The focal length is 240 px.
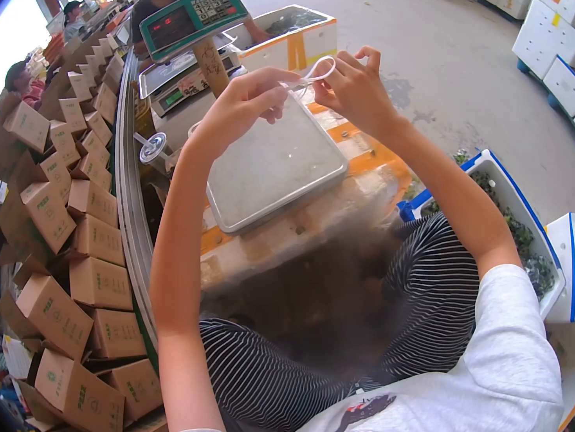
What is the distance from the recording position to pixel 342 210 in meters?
0.521

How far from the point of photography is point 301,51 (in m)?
0.830

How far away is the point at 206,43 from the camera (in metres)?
0.433

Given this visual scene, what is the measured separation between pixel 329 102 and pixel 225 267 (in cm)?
39.1

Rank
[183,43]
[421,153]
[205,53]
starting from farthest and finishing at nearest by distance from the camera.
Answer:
1. [205,53]
2. [183,43]
3. [421,153]

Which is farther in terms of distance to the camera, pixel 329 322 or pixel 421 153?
pixel 329 322

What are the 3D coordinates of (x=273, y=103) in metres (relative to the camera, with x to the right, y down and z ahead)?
(-0.019, -0.128, 0.253)

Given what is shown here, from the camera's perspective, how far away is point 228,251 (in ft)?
1.699

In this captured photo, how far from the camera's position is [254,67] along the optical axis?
81.6 cm

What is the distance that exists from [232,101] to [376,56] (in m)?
0.185

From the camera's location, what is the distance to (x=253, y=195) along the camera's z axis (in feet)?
1.552

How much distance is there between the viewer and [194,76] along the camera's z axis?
1.921 ft

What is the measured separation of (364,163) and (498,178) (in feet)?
1.320

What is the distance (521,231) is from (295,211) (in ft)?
2.012

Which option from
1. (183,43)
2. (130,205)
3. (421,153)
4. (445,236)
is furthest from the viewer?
(130,205)

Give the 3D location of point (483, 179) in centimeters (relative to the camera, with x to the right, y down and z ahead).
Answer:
(53.4, -9.9, 49.2)

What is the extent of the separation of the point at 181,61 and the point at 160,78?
0.087 m

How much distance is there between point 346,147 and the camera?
562 millimetres

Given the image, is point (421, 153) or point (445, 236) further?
point (445, 236)

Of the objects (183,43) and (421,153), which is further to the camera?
(183,43)

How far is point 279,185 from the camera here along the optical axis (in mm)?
470

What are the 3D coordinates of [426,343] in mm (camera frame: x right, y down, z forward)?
(226, 218, 310)

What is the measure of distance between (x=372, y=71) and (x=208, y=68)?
443 mm
